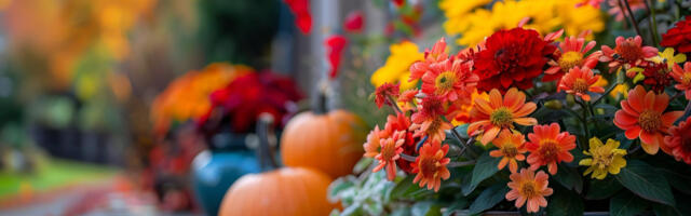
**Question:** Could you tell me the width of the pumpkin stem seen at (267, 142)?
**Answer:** About 0.03 metres

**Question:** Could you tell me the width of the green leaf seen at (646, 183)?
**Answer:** About 0.04 metres

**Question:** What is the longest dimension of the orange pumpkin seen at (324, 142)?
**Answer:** About 0.16 metres

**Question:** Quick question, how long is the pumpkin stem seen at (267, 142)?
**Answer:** About 0.10 metres

